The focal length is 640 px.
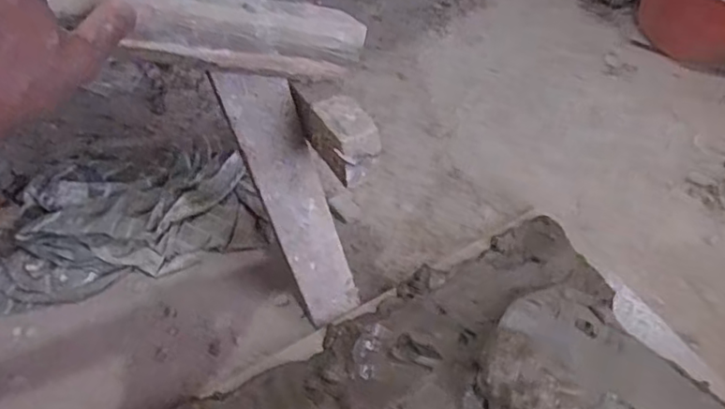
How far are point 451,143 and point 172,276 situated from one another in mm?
390

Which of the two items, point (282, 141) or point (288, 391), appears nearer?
point (282, 141)

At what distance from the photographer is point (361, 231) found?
0.761m

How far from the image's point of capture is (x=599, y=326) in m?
0.650

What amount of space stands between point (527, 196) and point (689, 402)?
29.2 centimetres

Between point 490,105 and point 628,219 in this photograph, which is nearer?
point 628,219

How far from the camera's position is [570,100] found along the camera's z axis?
0.901 meters

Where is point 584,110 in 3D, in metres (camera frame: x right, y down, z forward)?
(0.309, -0.131, 0.893)

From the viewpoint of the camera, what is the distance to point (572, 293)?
2.199ft

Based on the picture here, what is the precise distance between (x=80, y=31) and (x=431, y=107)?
1.982 feet

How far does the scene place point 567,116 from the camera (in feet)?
2.896

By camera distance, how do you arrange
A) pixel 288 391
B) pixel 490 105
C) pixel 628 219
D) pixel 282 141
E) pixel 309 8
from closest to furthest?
1. pixel 309 8
2. pixel 282 141
3. pixel 288 391
4. pixel 628 219
5. pixel 490 105

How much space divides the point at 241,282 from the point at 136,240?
0.126 m

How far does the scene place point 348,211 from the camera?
0.776 m

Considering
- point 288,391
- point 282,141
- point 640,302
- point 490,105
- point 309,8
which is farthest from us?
point 490,105

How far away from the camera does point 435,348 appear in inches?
25.05

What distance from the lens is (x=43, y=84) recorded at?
0.330 meters

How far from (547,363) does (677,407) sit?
131 millimetres

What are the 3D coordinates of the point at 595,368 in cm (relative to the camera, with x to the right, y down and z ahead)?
(22.9, 16.1, 63.0)

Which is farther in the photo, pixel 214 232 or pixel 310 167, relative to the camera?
pixel 214 232

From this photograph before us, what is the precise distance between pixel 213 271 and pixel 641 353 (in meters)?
0.462

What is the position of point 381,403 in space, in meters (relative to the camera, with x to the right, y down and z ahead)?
(0.018, 0.187, 0.602)

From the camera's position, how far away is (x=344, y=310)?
66.7 cm
